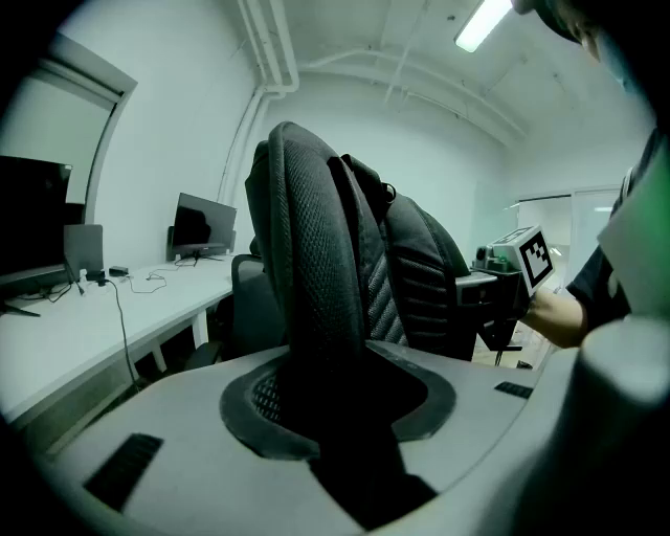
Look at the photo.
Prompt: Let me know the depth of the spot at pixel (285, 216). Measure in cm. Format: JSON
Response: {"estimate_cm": 8.6}

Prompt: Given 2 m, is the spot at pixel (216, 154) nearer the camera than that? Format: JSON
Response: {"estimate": true}

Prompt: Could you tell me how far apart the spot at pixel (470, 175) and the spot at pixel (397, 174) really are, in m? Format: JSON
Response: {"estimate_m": 1.377}

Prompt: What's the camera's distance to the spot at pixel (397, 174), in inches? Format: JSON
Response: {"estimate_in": 73.7}

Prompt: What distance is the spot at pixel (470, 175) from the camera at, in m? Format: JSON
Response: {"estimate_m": 1.891}

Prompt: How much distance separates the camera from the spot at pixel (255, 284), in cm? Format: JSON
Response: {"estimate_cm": 84.5}

